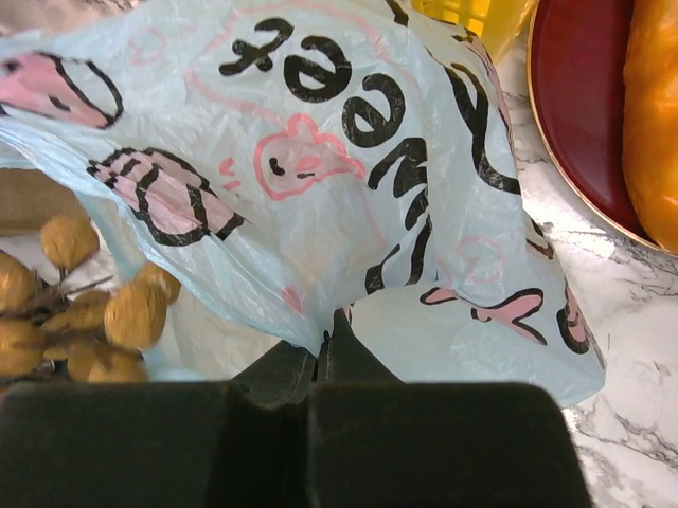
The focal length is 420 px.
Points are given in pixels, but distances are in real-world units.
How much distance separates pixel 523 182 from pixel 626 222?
0.076 m

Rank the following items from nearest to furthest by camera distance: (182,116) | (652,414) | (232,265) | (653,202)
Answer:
1. (232,265)
2. (182,116)
3. (653,202)
4. (652,414)

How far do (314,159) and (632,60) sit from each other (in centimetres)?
27.0

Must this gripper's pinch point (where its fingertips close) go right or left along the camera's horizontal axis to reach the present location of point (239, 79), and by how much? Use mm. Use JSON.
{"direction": "left", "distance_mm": 26}

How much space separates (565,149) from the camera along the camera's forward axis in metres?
0.307

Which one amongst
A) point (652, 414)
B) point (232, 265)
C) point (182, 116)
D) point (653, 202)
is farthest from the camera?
point (652, 414)

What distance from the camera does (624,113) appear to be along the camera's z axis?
28.9 centimetres

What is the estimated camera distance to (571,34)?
30.1 cm

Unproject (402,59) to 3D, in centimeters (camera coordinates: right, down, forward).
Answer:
(1.8, -6.0, 12.6)

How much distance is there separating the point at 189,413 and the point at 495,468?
0.077 feet

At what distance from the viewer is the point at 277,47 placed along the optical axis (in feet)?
0.424

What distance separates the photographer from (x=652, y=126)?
261mm

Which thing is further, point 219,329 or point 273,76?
point 219,329

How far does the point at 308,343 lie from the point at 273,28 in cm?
9.8

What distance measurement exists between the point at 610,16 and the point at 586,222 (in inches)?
5.81

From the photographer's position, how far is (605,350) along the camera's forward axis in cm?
32.2

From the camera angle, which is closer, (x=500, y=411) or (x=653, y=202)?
(x=500, y=411)

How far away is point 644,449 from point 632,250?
0.515 ft

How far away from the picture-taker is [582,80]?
0.302 metres

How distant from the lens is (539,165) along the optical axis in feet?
1.054

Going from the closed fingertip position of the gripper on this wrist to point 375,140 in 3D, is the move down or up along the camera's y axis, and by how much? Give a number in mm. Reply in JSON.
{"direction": "up", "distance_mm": 55}

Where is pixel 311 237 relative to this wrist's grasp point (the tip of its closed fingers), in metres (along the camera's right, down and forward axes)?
(-0.003, -0.025, -0.026)

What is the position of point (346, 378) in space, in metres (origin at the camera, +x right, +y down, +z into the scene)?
(0.001, 0.024, 0.081)

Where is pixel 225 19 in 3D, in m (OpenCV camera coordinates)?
(-0.038, -0.076, 0.133)

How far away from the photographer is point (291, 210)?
0.126 m

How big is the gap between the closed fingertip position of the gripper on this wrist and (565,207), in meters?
0.254

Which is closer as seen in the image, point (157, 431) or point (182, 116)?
point (157, 431)
